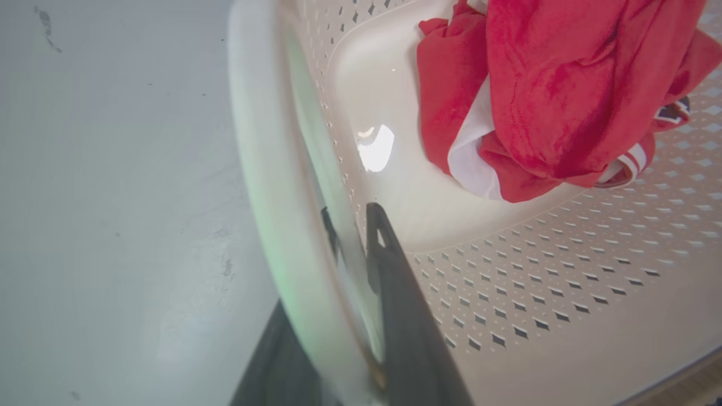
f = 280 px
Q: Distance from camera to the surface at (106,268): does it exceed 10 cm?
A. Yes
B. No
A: A
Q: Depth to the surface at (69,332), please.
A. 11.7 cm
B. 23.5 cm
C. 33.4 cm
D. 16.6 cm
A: B
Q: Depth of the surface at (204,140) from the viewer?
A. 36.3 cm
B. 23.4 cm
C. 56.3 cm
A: B
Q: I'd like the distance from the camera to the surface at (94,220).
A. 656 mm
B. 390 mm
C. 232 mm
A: C
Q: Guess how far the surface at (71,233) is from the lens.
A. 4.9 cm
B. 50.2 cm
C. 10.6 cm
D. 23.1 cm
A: D
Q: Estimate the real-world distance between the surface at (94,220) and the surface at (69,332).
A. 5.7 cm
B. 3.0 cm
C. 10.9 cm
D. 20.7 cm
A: C
